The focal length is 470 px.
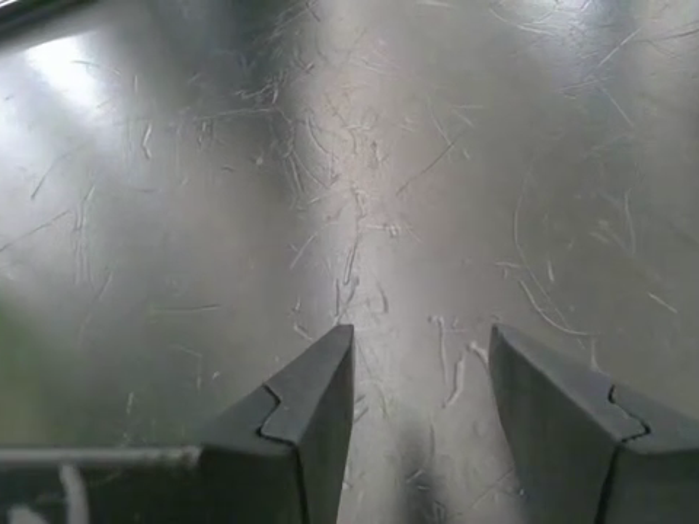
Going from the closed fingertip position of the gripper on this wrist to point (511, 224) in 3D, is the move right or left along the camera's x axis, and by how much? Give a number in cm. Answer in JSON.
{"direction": "right", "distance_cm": 4.1}

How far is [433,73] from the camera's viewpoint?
23.2cm

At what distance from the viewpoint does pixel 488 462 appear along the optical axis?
12.6 cm

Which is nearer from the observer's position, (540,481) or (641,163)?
(540,481)

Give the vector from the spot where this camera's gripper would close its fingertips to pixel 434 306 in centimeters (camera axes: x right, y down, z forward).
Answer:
(1.1, -0.5, 4.9)

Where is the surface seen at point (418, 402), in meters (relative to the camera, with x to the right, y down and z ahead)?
(0.021, 0.042, 0.141)

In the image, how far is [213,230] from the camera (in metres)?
0.210

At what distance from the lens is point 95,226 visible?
23.6 centimetres

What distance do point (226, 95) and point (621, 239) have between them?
0.712 feet

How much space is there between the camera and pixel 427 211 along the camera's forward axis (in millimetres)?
181

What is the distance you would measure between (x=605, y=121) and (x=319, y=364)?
0.165 metres

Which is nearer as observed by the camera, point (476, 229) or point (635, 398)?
point (635, 398)

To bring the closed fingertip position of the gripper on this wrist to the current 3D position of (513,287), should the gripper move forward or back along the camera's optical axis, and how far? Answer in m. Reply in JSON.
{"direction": "forward", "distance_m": 0.044}

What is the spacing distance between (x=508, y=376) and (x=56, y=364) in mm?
181

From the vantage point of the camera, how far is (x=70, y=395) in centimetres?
18.3

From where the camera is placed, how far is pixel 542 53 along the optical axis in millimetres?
220

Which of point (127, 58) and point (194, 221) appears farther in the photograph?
point (127, 58)

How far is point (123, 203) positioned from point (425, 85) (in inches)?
6.30

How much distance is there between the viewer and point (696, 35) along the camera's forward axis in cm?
19.9

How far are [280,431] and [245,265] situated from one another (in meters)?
0.137

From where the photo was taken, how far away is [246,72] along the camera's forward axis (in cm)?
28.0

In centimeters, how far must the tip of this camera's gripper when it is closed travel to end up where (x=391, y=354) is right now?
4.5

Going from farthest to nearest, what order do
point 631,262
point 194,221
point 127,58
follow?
point 127,58 > point 194,221 > point 631,262

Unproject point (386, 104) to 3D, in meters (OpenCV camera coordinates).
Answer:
(0.018, -0.076, 0.227)

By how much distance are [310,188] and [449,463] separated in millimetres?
126

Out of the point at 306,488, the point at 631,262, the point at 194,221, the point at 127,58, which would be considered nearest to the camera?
the point at 306,488

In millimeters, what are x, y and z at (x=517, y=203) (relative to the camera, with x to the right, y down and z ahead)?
(63, -22, 171)
